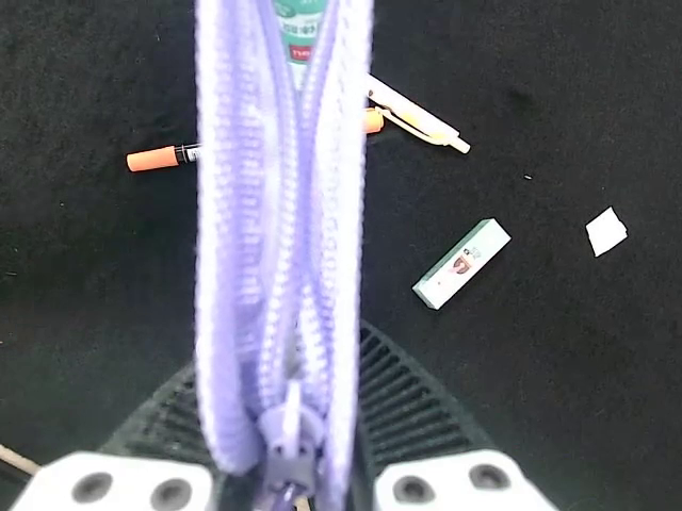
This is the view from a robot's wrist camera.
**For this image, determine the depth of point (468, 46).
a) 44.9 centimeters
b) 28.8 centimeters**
b

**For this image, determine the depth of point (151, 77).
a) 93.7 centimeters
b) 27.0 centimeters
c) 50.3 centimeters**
b

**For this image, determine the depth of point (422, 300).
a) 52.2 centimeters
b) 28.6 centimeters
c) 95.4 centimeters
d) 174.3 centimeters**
b

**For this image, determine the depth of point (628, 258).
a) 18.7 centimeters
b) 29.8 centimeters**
b

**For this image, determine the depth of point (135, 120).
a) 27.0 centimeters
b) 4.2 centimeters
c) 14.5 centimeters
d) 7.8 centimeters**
a

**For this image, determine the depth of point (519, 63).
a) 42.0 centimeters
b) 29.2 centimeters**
b

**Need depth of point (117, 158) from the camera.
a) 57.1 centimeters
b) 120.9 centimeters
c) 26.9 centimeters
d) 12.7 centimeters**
c

